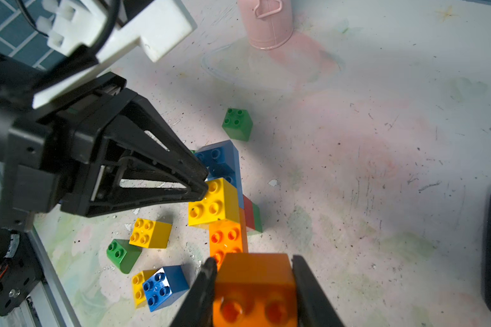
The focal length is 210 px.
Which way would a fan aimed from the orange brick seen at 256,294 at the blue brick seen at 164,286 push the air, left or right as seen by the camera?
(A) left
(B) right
A

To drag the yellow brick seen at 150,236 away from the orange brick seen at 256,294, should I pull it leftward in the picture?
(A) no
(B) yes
B

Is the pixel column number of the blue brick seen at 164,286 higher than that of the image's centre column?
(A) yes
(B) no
B

